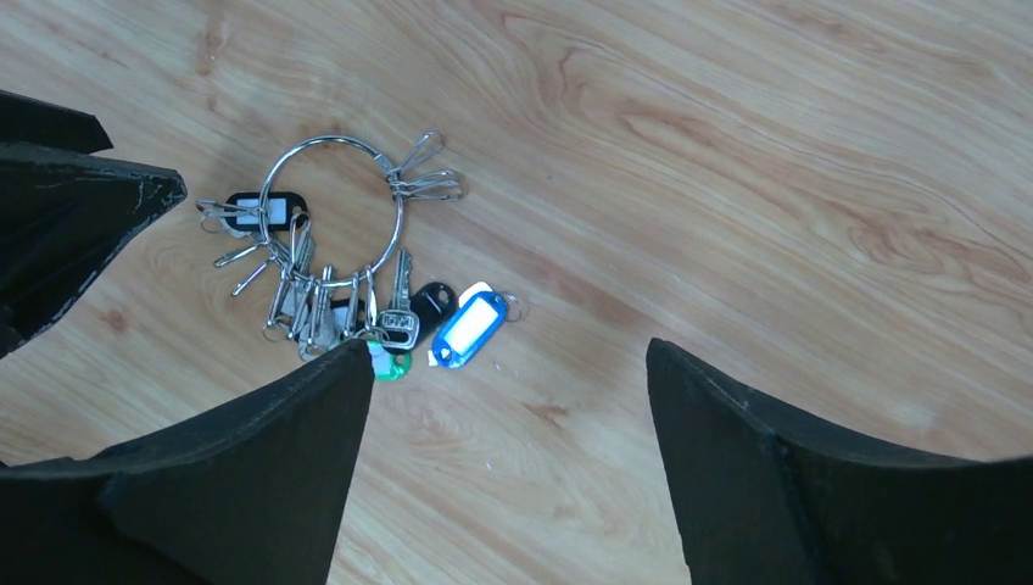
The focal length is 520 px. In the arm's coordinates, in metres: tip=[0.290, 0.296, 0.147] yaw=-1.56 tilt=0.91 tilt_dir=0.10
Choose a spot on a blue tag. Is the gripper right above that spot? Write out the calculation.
Blue tag: pixel (479, 319)
Going straight down, the gripper lands at: (531, 330)
Gap right in the picture ≈ -0.027 m
Gap up in the picture ≈ 0.006 m
Picture right, in the arm's axes = (cos(yaw), sin(yaw)) = (cos(-1.56), sin(-1.56)) = (0.011, -1.000)
Picture up, in the arm's axes = (-sin(yaw), cos(yaw)) = (1.000, 0.011)
Move = gap right × picture right + gap up × picture up = -0.027 × (0.011, -1.000) + 0.006 × (1.000, 0.011) = (0.006, 0.027) m
Goal = tip + move = (0.290, 0.296) + (0.006, 0.027) = (0.296, 0.323) m
Length of the move = √(0.006² + 0.027²) = 0.028 m
Lined up (within 0.02 m)? 0.028 ≥ 0.02, so no
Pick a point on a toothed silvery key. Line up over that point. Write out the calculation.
Toothed silvery key: pixel (396, 319)
Going straight down, the gripper lands at: (531, 330)
Gap right in the picture ≈ -0.072 m
Gap up in the picture ≈ 0.007 m
Picture right, in the arm's axes = (cos(yaw), sin(yaw)) = (cos(-1.56), sin(-1.56)) = (0.011, -1.000)
Picture up, in the arm's axes = (-sin(yaw), cos(yaw)) = (1.000, 0.011)
Move = gap right × picture right + gap up × picture up = -0.072 × (0.011, -1.000) + 0.007 × (1.000, 0.011) = (0.006, 0.072) m
Goal = tip + move = (0.290, 0.296) + (0.006, 0.072) = (0.296, 0.368) m
Length of the move = √(0.006² + 0.072²) = 0.072 m
Lined up already (within 0.02 m)? 0.072 ≥ 0.02, so no
